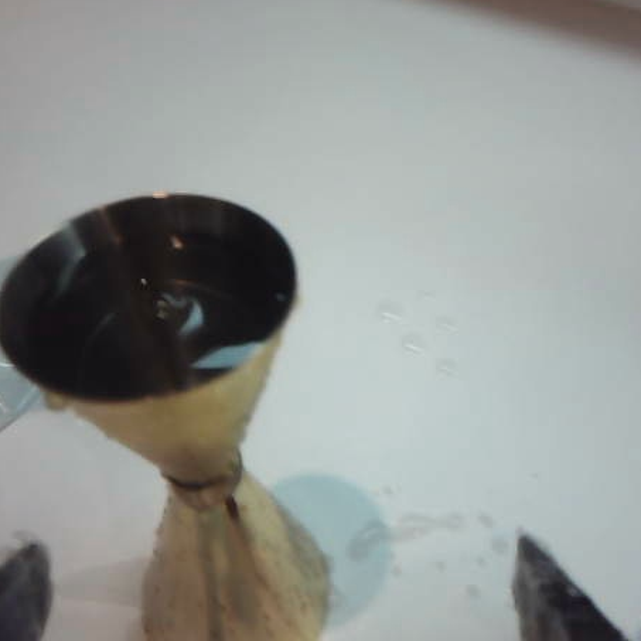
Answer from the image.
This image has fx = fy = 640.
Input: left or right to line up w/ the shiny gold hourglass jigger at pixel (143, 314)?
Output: left
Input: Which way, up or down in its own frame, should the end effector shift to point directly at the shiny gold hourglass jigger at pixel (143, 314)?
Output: up
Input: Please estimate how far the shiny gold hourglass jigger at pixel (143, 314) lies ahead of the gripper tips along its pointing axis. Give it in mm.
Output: roughly 27 mm
